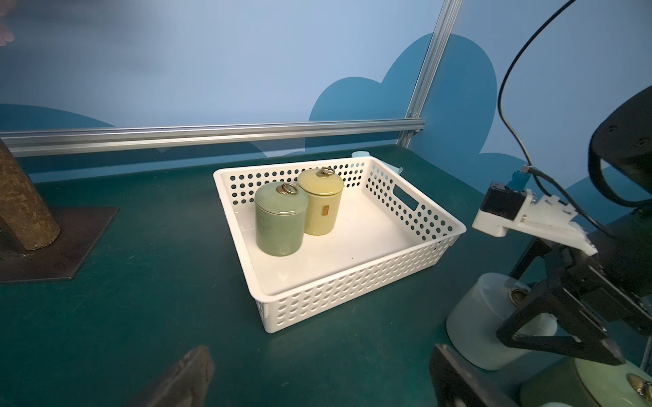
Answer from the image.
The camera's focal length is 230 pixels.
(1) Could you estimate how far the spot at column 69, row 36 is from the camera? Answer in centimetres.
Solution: 35 centimetres
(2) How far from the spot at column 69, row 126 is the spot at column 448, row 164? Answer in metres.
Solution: 0.93 metres
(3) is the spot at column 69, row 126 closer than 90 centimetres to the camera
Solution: yep
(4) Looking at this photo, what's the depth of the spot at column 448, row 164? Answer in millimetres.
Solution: 750 millimetres
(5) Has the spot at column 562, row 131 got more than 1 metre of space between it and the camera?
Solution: nope
